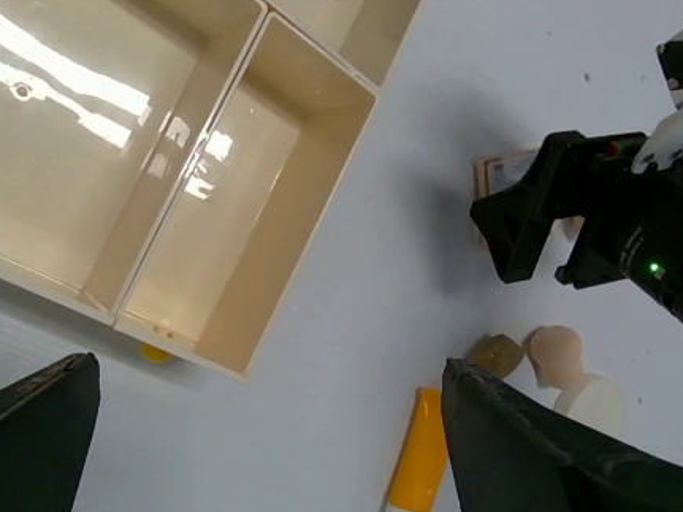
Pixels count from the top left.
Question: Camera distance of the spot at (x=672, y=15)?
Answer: 58.4 centimetres.

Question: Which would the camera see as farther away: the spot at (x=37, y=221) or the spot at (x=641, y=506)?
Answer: The spot at (x=37, y=221).

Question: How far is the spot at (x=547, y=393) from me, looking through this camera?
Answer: 54.4 centimetres.

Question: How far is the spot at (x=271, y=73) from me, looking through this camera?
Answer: 35.9 centimetres.

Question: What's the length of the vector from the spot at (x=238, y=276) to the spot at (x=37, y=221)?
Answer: 11.4 centimetres.

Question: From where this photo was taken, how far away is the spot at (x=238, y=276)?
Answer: 36.3 centimetres.

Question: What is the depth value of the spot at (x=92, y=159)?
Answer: 32.4 centimetres.

